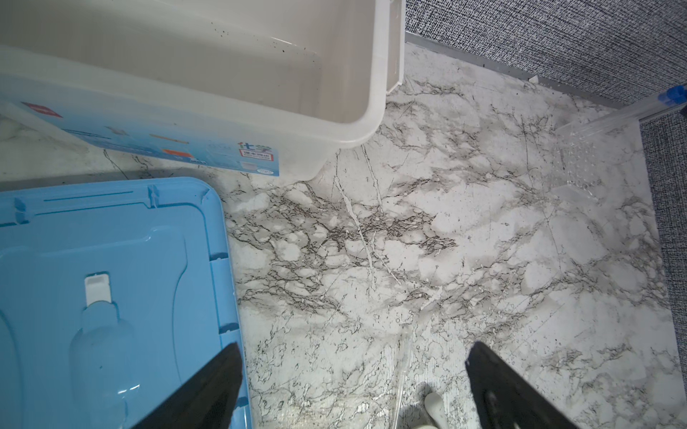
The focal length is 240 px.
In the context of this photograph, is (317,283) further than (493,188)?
No

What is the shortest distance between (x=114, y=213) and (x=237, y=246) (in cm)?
12.2

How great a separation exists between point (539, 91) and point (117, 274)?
732 mm

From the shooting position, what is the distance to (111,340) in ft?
0.78

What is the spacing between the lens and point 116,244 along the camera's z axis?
0.814 feet

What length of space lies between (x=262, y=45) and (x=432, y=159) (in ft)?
0.95

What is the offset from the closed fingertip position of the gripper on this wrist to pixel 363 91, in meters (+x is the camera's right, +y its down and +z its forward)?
(0.008, -0.142, 0.087)

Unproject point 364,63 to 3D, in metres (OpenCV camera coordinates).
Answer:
(0.009, -0.114, 0.186)

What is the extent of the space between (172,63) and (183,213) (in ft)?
0.57

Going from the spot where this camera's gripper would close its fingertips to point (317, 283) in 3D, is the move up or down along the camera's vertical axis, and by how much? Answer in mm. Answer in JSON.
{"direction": "down", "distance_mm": 25}

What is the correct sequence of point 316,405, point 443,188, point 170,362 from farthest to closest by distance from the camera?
1. point 443,188
2. point 316,405
3. point 170,362

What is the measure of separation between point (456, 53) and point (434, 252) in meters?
0.36

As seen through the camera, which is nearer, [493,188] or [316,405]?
[316,405]

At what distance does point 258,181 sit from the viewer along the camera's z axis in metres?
0.30

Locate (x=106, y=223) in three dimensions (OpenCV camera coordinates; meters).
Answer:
(-0.256, 0.003, 0.248)

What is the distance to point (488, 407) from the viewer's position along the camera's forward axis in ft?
0.27

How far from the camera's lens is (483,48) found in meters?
0.47

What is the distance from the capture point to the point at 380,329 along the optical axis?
324 mm

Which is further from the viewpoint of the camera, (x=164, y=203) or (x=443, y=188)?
(x=443, y=188)

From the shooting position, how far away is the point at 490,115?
44.0cm

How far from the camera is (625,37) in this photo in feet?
1.47

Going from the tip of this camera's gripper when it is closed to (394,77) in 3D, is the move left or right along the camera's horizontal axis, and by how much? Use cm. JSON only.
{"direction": "right", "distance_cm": 3.6}

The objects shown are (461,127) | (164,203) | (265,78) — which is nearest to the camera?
(164,203)

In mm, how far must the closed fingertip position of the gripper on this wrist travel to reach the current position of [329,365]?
238

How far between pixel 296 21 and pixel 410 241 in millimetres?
313

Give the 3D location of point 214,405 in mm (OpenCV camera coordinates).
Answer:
(-45, 55, 77)

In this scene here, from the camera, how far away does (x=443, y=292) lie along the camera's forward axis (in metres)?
0.36
